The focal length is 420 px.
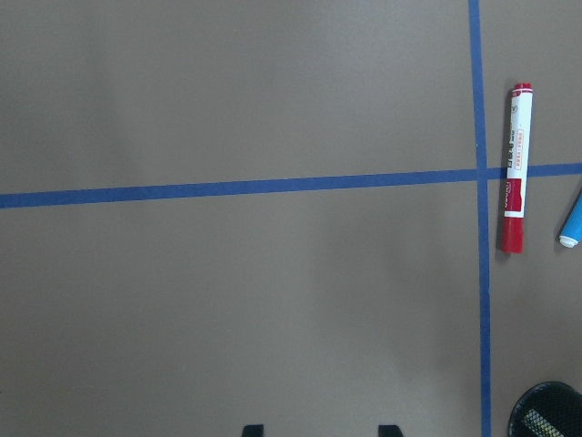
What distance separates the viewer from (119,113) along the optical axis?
307 mm

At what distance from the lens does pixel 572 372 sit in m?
0.393

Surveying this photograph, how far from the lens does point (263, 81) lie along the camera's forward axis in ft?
1.065

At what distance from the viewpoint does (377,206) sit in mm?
348

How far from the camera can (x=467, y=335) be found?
0.370 m

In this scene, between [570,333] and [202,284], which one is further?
[570,333]

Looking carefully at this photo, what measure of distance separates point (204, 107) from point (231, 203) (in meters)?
0.075

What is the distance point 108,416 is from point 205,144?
0.219 m

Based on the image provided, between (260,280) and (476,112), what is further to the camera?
(476,112)

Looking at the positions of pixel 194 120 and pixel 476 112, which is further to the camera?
pixel 476 112

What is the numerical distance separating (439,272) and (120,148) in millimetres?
275

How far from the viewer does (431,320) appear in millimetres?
363

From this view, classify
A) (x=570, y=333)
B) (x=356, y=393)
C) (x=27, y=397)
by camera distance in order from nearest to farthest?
(x=27, y=397) → (x=356, y=393) → (x=570, y=333)

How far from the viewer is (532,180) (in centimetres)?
37.3

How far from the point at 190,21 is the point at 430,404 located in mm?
369

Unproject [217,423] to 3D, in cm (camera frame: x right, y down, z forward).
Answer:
(-5.8, 16.1, 33.5)

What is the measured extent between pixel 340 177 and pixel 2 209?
0.249m

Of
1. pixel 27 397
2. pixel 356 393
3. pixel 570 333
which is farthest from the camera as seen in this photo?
pixel 570 333

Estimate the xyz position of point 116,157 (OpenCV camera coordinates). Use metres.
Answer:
(-0.127, -0.045, 0.308)

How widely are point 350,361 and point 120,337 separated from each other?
0.184 meters

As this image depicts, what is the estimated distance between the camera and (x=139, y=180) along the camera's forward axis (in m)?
0.312

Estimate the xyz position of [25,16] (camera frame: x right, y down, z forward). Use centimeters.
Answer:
(-18.4, -14.1, 29.1)

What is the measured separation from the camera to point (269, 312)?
33.7 cm
